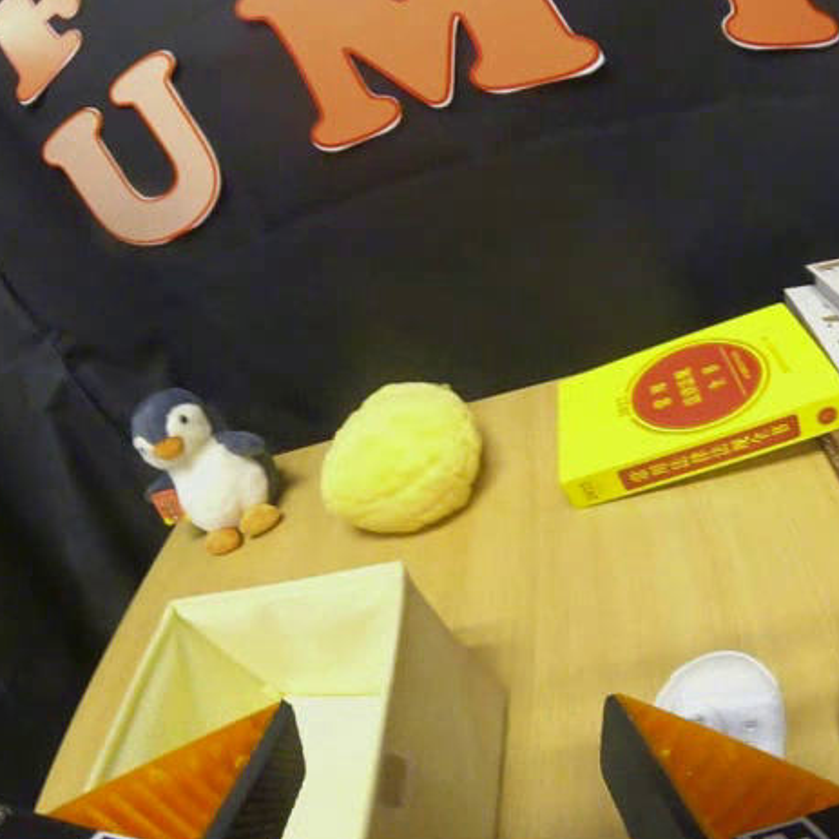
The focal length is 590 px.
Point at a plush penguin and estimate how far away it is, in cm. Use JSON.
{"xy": [218, 466], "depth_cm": 66.1}
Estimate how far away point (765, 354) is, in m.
0.48
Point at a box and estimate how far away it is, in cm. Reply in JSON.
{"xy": [734, 394], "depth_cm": 46.2}
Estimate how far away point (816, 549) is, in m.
0.37
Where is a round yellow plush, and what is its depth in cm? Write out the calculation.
Location: (403, 452)
Edges: (329, 448), (476, 467)
Apparent size = √((476 - 329)² + (467 - 448)²) = 148 px
Actual size ≈ 13.8 cm
Distance = focal length × actual size / apparent size = 590 × 13.8 / 148 = 55.0 cm
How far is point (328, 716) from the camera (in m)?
0.42
